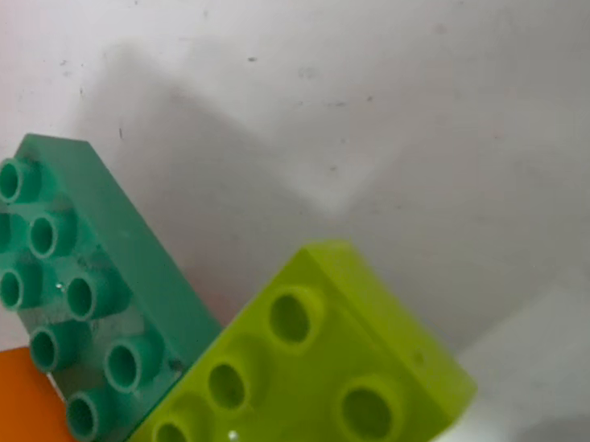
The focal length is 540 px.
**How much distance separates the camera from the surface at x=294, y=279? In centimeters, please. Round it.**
9 centimeters.

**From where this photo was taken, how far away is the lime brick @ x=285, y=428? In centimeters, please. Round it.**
9 centimeters.

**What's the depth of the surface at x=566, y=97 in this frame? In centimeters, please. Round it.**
11 centimeters.

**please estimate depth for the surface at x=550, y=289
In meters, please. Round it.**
0.11 meters.

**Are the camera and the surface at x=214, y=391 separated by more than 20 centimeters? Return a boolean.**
False

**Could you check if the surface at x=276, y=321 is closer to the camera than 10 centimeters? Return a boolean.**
True

